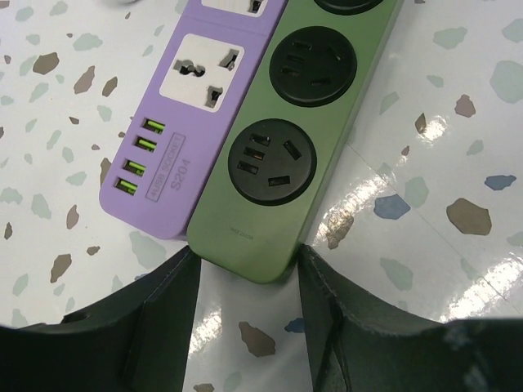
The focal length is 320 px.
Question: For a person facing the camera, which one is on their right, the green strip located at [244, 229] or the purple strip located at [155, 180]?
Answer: the purple strip

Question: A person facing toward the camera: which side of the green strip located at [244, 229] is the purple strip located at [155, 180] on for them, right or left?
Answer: right

